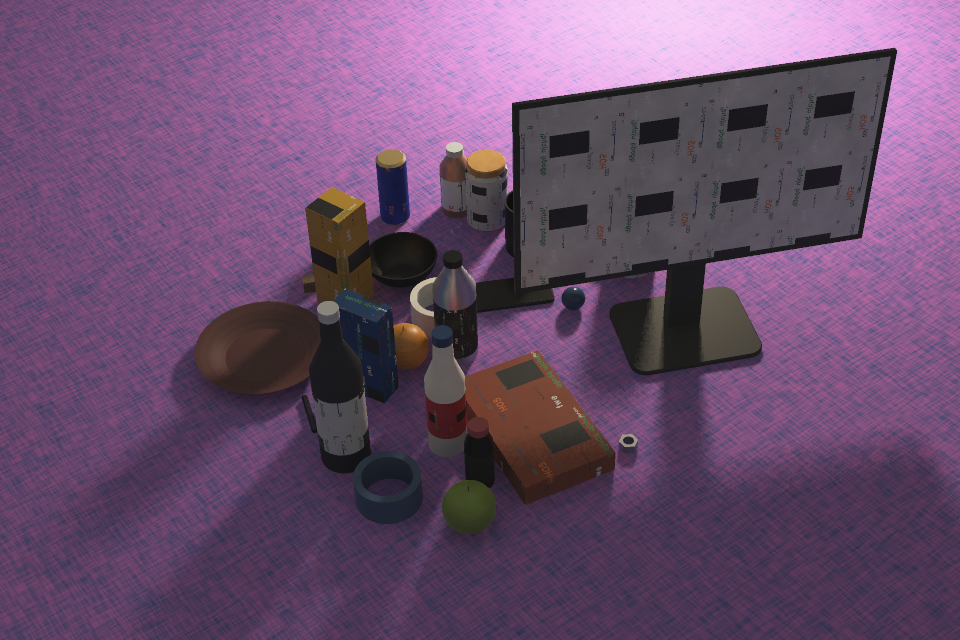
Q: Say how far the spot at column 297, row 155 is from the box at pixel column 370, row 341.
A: 0.69 metres.
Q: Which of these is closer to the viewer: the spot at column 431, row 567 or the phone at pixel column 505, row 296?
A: The spot at column 431, row 567.
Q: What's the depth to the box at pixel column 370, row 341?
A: 2.31 metres.
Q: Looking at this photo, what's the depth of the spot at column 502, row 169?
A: 2.62 metres.
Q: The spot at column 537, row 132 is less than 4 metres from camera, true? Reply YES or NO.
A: YES.
